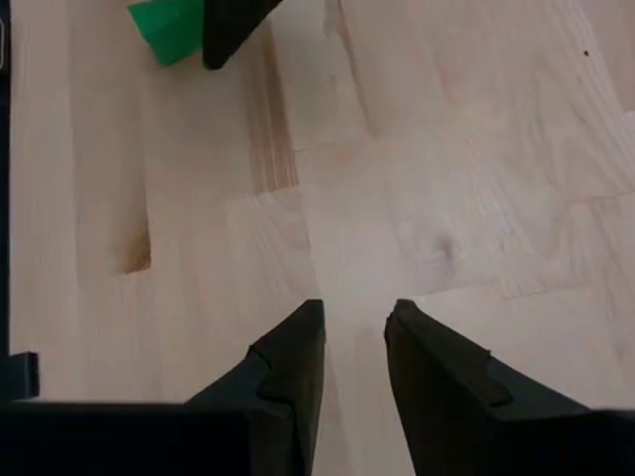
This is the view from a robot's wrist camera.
Prompt: Judge whether pixel (183, 171) lies more than 50 cm away from the camera. Answer yes or no.
Response: no

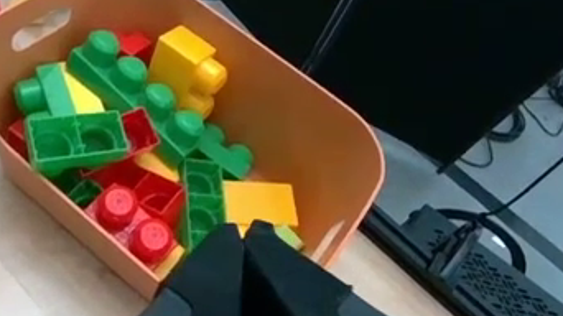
Prompt: Judge whether pixel (264, 257) lies more than 20 cm away from the camera. Answer yes or no.
Response: no

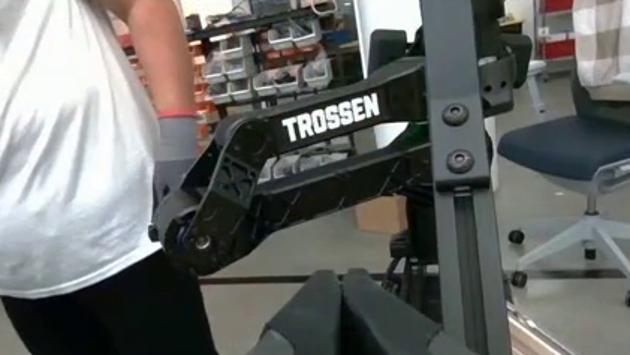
Prompt: Judge whether pixel (329, 307) lies more than 5 cm away from the camera. Answer yes or no.
Response: yes

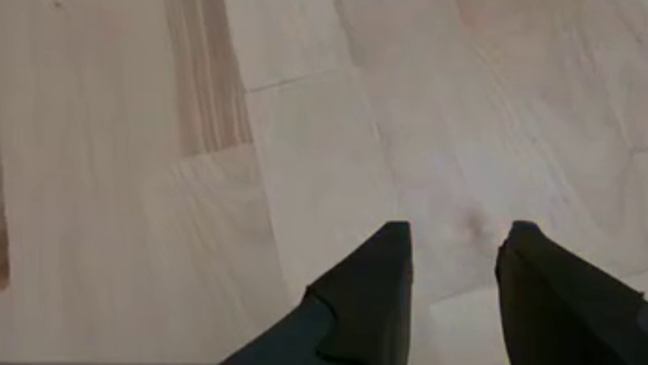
Prompt: Judge whether pixel (4, 121) lies more than 10 cm away from the camera. Answer yes or no.
Response: yes

